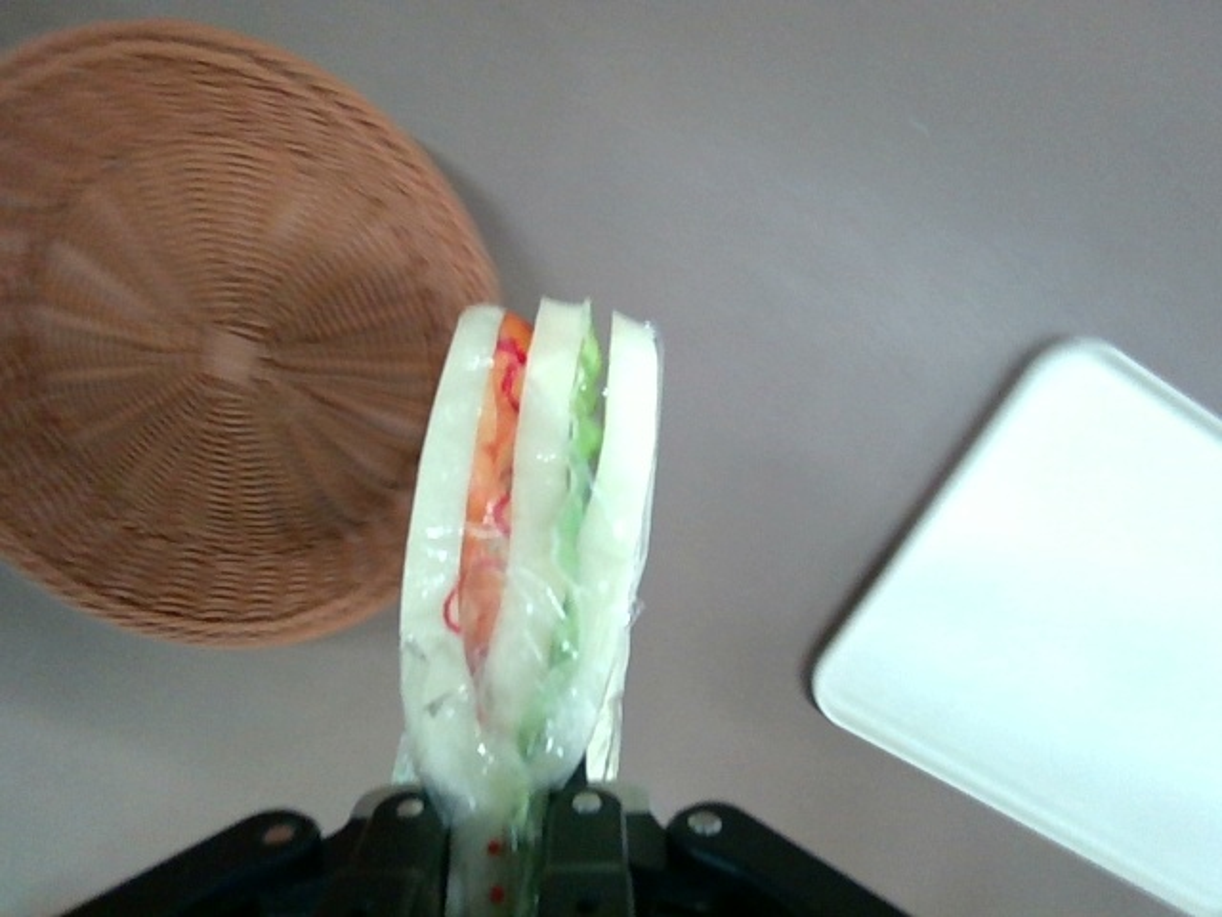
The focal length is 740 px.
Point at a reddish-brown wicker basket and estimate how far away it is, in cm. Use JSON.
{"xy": [191, 342], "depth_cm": 37.7}
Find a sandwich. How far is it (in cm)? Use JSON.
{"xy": [529, 574], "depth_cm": 12.5}
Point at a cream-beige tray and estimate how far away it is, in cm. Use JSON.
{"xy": [1070, 671], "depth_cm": 45.1}
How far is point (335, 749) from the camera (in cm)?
45.6
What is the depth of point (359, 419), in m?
0.387
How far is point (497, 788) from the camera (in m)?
0.118
